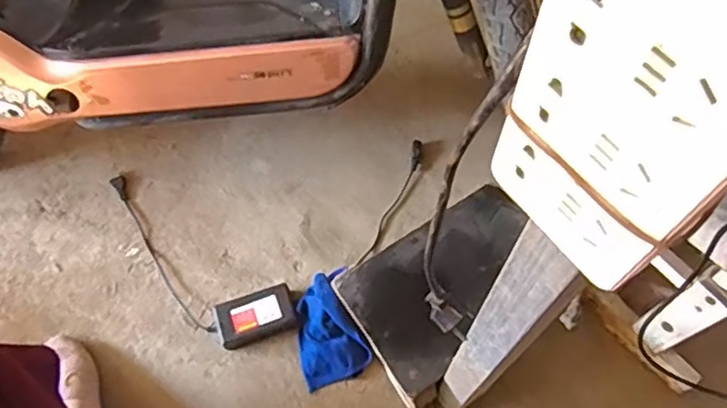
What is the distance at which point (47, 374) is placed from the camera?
0.748 metres

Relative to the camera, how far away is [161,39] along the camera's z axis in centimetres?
78.0

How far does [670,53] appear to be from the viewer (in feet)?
0.529

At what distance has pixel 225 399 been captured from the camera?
0.896 metres

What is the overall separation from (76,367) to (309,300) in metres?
0.335

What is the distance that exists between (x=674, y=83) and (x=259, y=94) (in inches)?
27.79

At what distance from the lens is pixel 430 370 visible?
0.769 metres

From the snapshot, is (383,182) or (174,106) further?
(383,182)

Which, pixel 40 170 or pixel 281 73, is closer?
pixel 281 73

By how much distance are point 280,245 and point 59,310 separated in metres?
0.343

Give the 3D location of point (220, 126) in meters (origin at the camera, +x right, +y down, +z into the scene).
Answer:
(-0.249, -0.135, 1.093)

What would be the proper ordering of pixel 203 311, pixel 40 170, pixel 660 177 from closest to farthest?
1. pixel 660 177
2. pixel 203 311
3. pixel 40 170

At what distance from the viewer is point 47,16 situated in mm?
788

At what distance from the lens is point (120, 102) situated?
0.817 meters

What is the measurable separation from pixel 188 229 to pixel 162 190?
0.086 metres

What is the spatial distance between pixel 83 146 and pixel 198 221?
0.251m

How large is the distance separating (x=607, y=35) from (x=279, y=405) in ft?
2.656

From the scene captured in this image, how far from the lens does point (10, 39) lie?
0.752m

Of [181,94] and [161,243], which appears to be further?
[161,243]

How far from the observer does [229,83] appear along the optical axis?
31.81 inches

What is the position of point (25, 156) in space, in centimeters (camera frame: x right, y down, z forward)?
(-57.1, -8.0, 106.0)

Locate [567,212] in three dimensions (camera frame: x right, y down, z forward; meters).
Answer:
(0.080, 0.003, 0.247)

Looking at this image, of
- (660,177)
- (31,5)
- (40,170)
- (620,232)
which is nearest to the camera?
(660,177)
